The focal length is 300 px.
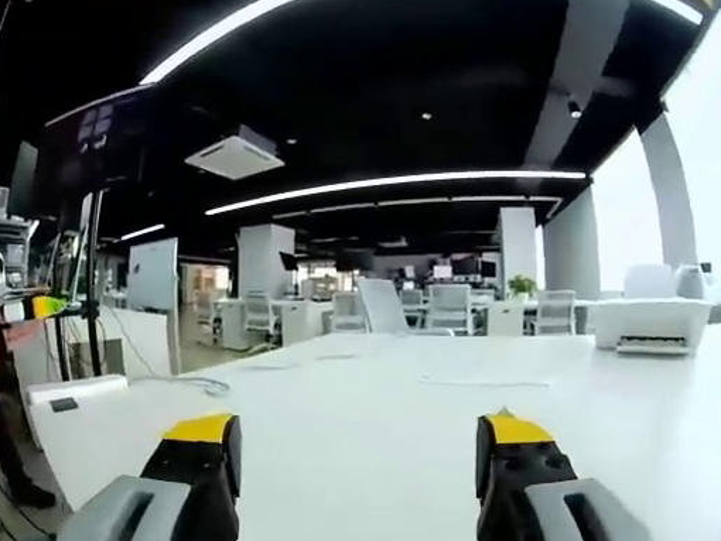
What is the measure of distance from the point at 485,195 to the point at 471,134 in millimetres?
1939

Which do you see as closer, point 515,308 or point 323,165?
point 515,308

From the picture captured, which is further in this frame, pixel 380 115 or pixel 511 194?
pixel 511 194

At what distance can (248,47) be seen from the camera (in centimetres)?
176.4

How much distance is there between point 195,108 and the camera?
7.919 ft

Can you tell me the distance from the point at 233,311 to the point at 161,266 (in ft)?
7.02

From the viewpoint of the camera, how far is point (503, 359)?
69.9cm

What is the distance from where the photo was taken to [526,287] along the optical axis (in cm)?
334.2

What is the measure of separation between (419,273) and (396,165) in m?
2.05

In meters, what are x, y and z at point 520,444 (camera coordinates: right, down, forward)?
(0.052, 0.055, 0.073)

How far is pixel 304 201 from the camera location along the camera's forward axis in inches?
201.71

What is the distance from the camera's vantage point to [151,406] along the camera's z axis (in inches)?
13.85

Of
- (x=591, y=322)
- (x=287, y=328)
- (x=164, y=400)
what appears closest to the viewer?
(x=164, y=400)

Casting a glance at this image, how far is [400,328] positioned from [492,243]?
4.41 m

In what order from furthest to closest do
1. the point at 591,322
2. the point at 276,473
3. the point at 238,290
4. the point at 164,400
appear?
the point at 238,290 > the point at 591,322 > the point at 164,400 > the point at 276,473

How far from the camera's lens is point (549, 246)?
5446 millimetres

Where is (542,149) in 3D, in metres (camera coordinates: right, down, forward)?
(2.439, -1.669, 3.225)

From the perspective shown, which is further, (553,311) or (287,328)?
(287,328)

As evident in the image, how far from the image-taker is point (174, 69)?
1.54 meters

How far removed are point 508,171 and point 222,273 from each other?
16.891 feet

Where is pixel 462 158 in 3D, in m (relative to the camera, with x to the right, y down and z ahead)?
(1.452, -1.600, 3.847)

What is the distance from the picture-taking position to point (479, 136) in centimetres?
321.0

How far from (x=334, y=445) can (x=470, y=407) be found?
0.757ft
